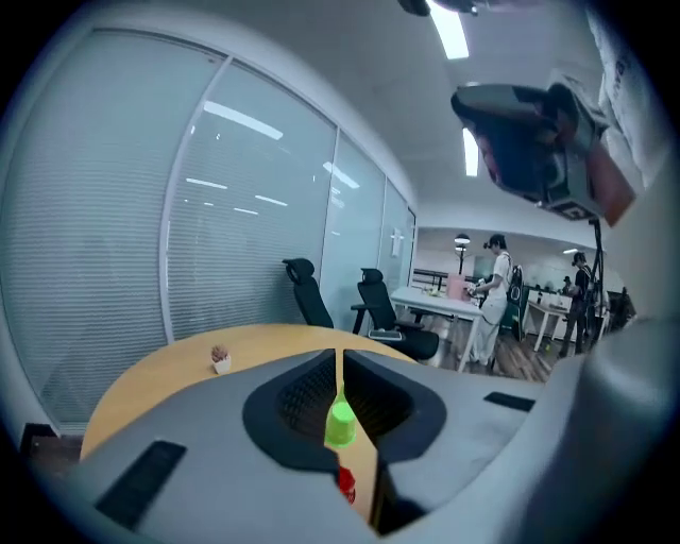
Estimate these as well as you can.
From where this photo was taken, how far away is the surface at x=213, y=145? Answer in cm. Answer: 59.4 cm
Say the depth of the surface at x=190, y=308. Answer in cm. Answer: 67.7 cm
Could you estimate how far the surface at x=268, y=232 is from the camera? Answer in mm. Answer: 981 mm
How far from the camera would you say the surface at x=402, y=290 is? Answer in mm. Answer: 2201 mm
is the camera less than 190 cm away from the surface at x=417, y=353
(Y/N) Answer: Y
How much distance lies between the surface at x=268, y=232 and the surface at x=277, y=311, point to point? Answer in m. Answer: 0.576 m
